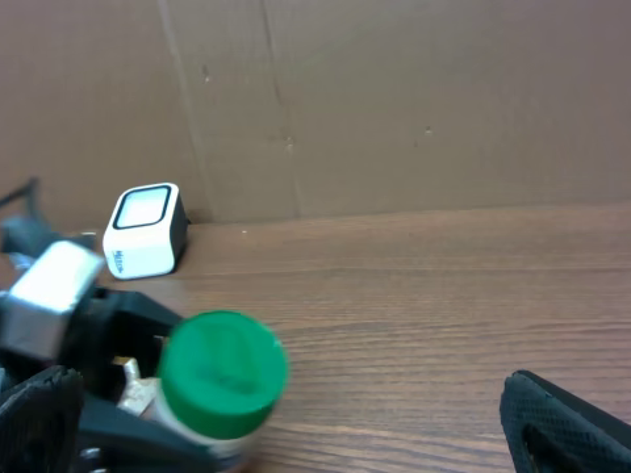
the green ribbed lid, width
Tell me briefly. 0.062m wide.
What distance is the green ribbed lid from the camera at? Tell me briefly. Approximately 0.219m.
